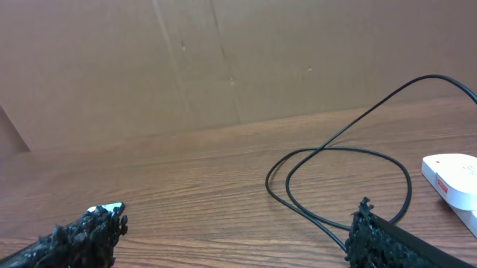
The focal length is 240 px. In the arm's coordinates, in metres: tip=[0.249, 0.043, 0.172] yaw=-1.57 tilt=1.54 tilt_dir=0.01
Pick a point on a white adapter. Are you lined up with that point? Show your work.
White adapter: pixel (448, 178)
Where the gripper would land if lowered vertically: below the picture
Error right in the picture ≈ 0.205 m
Error up in the picture ≈ 0.146 m
Picture right, in the arm's axes = (cos(yaw), sin(yaw)) = (cos(-1.57), sin(-1.57)) = (0.001, -1.000)
Picture up, in the arm's axes = (-sin(yaw), cos(yaw)) = (1.000, 0.001)
Move = error right * picture right + error up * picture up = 0.205 * (0.001, -1.000) + 0.146 * (1.000, 0.001) = (0.146, -0.205) m
Target = tip + move = (0.249, 0.043) + (0.146, -0.205) = (0.395, -0.162) m
Length of the move = sqrt(0.146^2 + (-0.205)^2) = 0.252 m
Lined up (within 0.02 m)? 0.252 >= 0.02, so no
